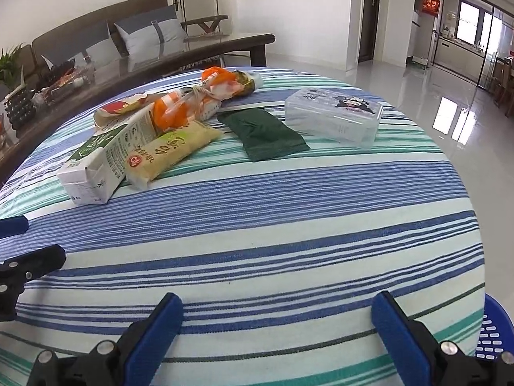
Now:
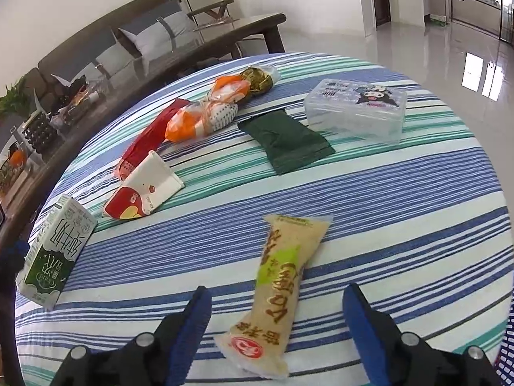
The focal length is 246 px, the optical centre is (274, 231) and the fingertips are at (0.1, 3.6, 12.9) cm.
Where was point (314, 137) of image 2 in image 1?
[290, 133]
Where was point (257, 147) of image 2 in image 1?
[234, 138]
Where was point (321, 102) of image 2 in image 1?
[302, 102]
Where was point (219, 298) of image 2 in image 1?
[183, 269]
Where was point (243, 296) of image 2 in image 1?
[207, 269]
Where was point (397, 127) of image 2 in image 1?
[370, 136]
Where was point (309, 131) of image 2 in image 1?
[286, 128]
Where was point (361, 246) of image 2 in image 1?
[333, 229]
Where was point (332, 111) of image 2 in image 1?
[311, 112]
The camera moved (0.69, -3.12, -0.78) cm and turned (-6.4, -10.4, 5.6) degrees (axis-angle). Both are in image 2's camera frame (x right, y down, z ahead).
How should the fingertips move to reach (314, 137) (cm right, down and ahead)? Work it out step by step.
In image 1: (290, 133)
Lens distortion: small
With the camera's turn undone = (290, 133) rotated by (6.4, 10.4, -5.6) degrees = (326, 93)
Parallax in y = 93 - 137 = -44 px
Pixels from centre = 93 - 231 = -138 px
Depth = (focal length * move down - pixels from centre * move ahead) / parallax = (246 * (-3.12) - (-138) * (-0.78)) / (-44) = (-767.52 - 107.64) / (-44) = -875.16 / (-44) = 19.9 cm
Right of the camera ≈ 3.4 cm
Down from the camera ≈ -8.1 cm
From the fingertips = (right, down, depth) - fingertips = (3.4, -8.1, 19.9) - (0.1, 3.6, 12.9) = (3.3, -11.7, 7.0) cm
Is that point where the fingertips would close? no
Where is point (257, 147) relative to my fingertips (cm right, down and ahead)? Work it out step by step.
In image 1: (234, 138)
Lens distortion: small
With the camera's turn undone = (234, 138) rotated by (6.4, 10.4, -5.6) degrees = (268, 109)
Parallax in y = 109 - 147 = -38 px
Pixels from centre = 109 - 231 = -122 px
Depth = (focal length * move down - pixels from centre * move ahead) / parallax = (246 * (-3.12) - (-122) * (-0.78)) / (-38) = (-767.52 - 95.16) / (-38) = -862.68 / (-38) = 22.7 cm
Right of the camera ≈ -1.7 cm
Down from the camera ≈ -8.1 cm
From the fingertips = (right, down, depth) - fingertips = (-1.7, -8.1, 22.7) - (0.1, 3.6, 12.9) = (-1.8, -11.7, 9.8) cm
Is that point where the fingertips would close? no
